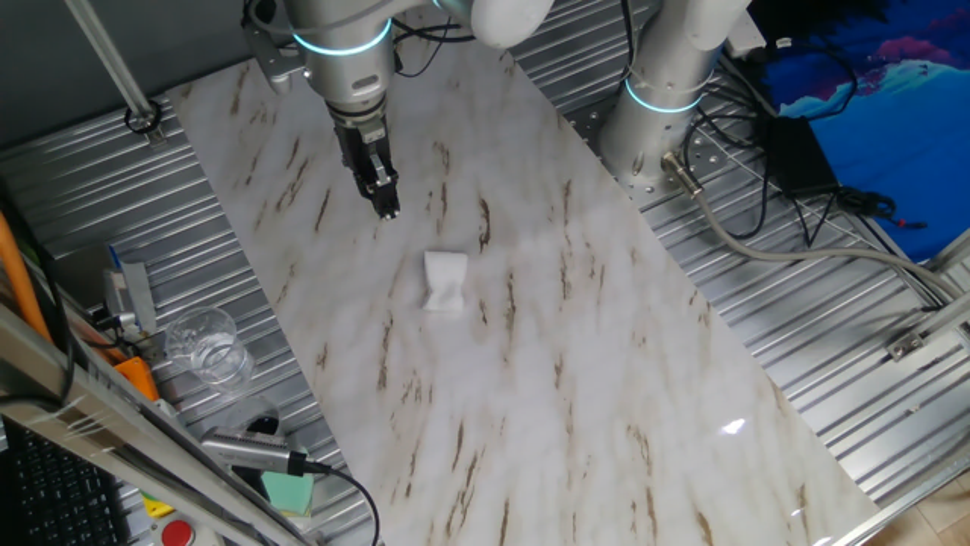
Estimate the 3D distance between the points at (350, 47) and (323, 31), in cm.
3.2
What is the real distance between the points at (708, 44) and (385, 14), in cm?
49.9
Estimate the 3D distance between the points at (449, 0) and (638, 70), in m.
0.484
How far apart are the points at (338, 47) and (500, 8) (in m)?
0.167
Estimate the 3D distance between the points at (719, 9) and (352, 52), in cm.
49.6
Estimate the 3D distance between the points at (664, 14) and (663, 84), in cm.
11.2
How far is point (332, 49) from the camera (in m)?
0.688
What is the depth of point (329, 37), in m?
0.664
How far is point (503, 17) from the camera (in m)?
0.625
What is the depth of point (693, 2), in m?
0.885
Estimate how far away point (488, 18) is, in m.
0.624
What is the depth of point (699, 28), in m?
0.924
